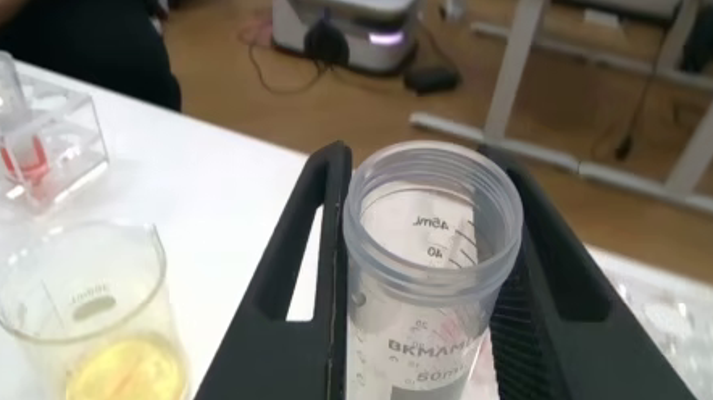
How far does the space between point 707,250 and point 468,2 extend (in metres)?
1.899

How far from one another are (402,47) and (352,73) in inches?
8.95

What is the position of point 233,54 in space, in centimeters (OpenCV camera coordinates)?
(-51.3, -61.0, 218.5)

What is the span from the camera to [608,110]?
2.062 meters

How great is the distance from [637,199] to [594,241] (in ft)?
0.981

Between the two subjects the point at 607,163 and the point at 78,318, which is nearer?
the point at 78,318

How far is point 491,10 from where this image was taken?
281.2 cm

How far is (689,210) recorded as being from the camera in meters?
1.626

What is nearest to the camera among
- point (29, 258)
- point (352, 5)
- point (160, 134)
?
point (29, 258)

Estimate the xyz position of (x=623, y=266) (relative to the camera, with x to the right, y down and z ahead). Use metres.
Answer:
(0.225, 0.056, 0.434)

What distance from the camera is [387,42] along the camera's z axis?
6.600 feet

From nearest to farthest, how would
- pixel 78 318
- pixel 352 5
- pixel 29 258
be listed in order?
pixel 29 258, pixel 78 318, pixel 352 5

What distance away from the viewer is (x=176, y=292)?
1.280 ft

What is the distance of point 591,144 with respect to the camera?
6.135 feet

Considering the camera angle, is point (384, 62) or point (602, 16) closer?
point (384, 62)

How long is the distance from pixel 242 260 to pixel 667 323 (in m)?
0.297

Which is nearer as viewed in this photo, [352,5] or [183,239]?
[183,239]

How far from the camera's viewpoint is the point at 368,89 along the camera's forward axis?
2041mm

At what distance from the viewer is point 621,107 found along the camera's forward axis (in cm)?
209.2

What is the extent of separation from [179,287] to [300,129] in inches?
57.08

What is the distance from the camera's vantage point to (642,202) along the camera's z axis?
5.370ft

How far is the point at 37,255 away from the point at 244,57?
2.011 meters

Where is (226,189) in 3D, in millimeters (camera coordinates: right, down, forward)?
(-117, -10, 476)
